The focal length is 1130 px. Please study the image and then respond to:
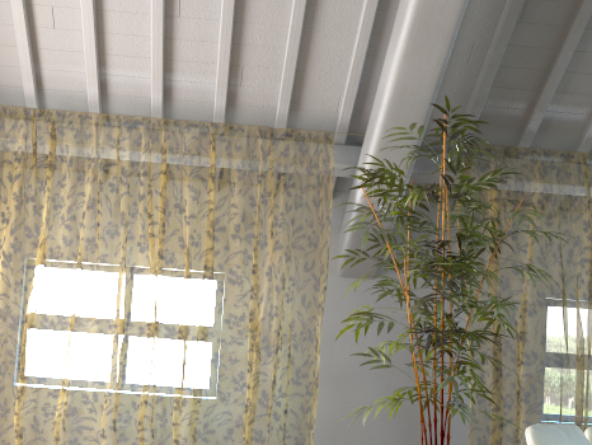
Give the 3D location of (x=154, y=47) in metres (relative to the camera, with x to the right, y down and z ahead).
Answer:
(-0.90, -1.11, 7.14)

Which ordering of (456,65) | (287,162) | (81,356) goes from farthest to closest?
1. (81,356)
2. (287,162)
3. (456,65)

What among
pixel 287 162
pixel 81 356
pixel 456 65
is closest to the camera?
pixel 456 65

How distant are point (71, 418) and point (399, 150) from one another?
9.03 m

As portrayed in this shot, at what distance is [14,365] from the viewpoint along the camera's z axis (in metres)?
15.3

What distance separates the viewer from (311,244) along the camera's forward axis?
14.2 metres

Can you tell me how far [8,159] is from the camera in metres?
16.0

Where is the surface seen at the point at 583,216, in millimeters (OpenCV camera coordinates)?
(3306, -65, 13049)

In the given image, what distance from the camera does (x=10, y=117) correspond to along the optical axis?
52.2 ft

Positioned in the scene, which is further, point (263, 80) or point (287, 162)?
point (287, 162)

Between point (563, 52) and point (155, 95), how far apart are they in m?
2.66

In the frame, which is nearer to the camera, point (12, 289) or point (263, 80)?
point (263, 80)

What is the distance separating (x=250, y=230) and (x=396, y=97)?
26.2ft

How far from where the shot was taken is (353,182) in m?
7.86

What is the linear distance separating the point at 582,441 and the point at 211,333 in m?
9.32

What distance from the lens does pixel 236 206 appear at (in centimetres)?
1461

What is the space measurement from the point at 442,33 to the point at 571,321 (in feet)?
24.9

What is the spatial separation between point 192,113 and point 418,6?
224 centimetres

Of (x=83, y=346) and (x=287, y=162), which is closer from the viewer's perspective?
(x=287, y=162)

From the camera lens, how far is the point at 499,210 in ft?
43.9

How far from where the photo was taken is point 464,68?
24.1 feet

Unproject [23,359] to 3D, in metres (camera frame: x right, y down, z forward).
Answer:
(-5.42, 2.71, 22.24)

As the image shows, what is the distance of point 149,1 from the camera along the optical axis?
271 inches
